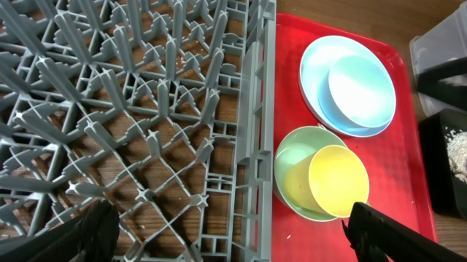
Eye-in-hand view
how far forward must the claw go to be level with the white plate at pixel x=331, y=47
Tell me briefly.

Approx. 366mm.

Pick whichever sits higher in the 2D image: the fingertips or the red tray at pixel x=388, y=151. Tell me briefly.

The red tray at pixel x=388, y=151 is higher in the 2D image.

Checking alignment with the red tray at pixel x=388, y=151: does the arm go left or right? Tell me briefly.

Going by the photo, right.

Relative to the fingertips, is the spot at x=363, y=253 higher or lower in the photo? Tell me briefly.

In the photo, the spot at x=363, y=253 appears lower than the fingertips.

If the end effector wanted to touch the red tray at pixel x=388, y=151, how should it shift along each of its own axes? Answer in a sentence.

The hand-frame displacement from the fingertips to the red tray at pixel x=388, y=151 is 259mm right, 131mm down and 269mm forward.

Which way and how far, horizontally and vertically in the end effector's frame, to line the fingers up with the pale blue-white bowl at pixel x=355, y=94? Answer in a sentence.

It's 209mm right and 48mm down.

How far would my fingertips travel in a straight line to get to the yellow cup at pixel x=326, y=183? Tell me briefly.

Something like 246mm.

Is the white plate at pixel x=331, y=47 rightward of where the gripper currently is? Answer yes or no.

Yes.

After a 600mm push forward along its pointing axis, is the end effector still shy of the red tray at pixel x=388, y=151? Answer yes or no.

No.

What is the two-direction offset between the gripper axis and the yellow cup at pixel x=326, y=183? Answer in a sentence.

It's 121mm right and 123mm down in the gripper's frame.

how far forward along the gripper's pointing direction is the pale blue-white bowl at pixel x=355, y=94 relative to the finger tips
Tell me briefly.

Approx. 322mm.

